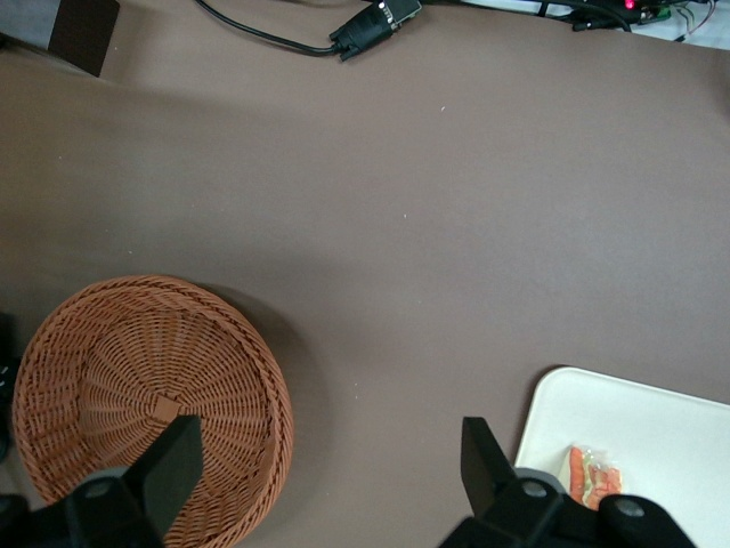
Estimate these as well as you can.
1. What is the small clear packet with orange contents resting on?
It is resting on a white tray.
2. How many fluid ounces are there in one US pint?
16 fluid ounces
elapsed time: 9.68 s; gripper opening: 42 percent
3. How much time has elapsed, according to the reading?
The elapsed time is 9.68 s.
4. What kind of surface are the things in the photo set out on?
A plain grey-brown tabletop
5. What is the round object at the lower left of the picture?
A woven wicker basket
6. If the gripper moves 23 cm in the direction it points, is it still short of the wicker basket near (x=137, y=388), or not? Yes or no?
Yes.
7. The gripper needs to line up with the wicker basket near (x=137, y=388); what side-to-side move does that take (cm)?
Left: 23.3 cm.
